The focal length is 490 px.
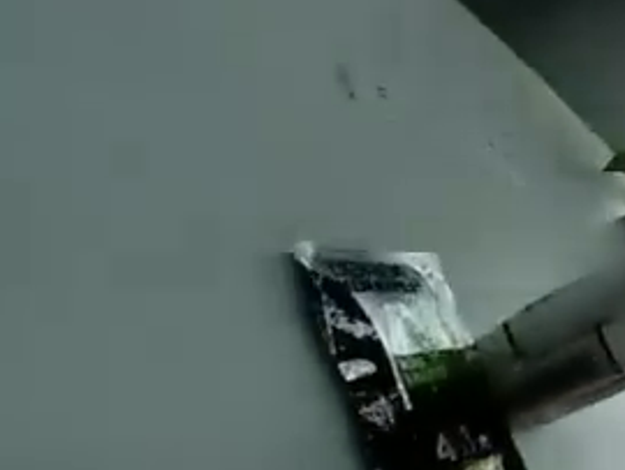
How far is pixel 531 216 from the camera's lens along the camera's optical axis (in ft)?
1.613

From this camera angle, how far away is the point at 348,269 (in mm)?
244

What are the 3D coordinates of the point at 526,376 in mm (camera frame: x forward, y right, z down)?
(238, 115, 76)

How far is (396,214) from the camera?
313mm

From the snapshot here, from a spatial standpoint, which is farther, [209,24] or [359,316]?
[209,24]

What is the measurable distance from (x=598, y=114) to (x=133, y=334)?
9.302 ft

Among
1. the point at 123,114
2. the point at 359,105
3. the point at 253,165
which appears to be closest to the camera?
the point at 123,114

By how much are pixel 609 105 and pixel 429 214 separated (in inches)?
102.68

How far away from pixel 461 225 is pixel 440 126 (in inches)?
5.36

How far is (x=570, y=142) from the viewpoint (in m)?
0.967

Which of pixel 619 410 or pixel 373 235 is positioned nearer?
pixel 373 235

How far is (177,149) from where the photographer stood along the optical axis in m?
0.225

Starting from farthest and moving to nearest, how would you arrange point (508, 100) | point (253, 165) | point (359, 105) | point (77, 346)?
point (508, 100) > point (359, 105) > point (253, 165) > point (77, 346)

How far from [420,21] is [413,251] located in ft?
1.549

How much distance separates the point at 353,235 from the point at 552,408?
5.86 inches

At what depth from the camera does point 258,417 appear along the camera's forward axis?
172 mm

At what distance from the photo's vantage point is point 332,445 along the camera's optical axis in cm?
18.2

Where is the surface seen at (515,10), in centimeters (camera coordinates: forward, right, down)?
(286.8, 120.8, -157.4)

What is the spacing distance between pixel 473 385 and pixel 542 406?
4.1 cm

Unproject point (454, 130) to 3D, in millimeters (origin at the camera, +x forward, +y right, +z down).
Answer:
(475, 138, -108)

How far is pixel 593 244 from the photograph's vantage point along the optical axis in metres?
0.623

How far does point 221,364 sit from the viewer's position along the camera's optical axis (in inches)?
6.98

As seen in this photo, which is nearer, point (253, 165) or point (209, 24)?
point (253, 165)
